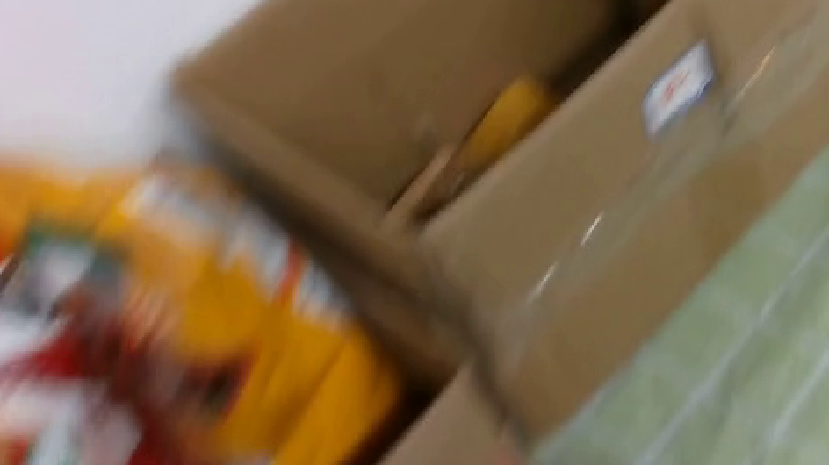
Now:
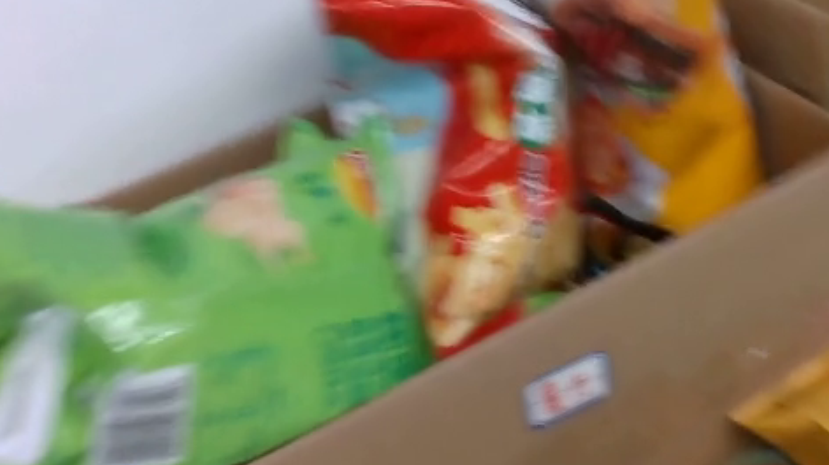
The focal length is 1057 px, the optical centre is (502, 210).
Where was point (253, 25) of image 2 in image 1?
out of view
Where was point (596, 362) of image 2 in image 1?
out of view
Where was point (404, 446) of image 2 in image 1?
out of view
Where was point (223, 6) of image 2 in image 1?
out of view
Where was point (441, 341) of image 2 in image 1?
out of view
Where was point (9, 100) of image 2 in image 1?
out of view
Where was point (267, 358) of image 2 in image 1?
out of view
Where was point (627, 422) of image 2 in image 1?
out of view
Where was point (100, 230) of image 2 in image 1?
out of view
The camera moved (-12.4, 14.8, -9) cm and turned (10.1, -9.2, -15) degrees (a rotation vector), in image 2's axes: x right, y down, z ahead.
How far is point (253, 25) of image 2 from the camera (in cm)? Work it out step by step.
Match in image 1: out of view, so can't triangulate
Depth by eye ~ 51.5 cm
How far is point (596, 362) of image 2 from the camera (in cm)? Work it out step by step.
Match in image 1: out of view, so can't triangulate
Depth by eye ~ 41.0 cm
